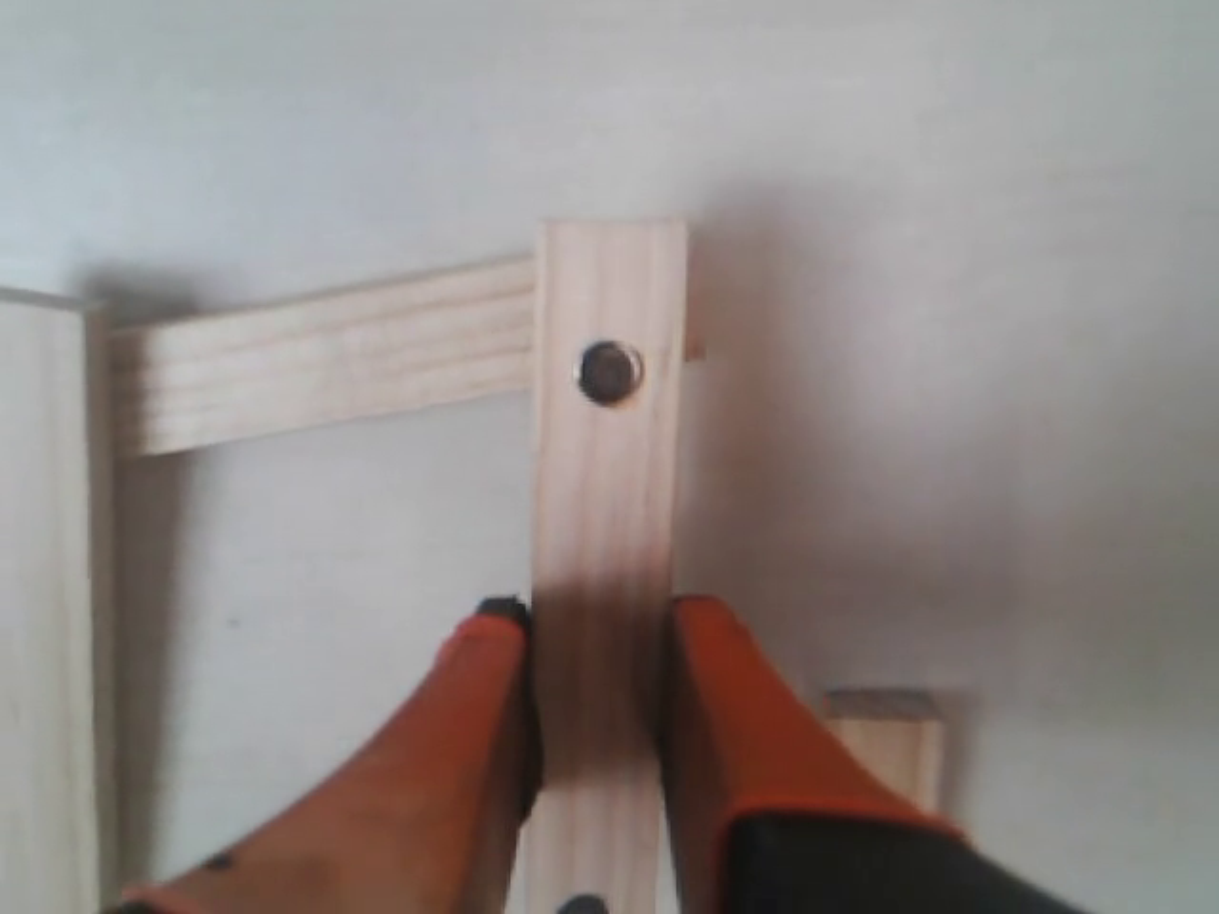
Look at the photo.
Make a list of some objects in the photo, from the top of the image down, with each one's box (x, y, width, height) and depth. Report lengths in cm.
- wooden board: [112, 257, 423, 200]; 13.1 cm
- wooden board: [0, 291, 114, 623]; 14.1 cm
- wooden block: [825, 689, 120, 124]; 14.3 cm

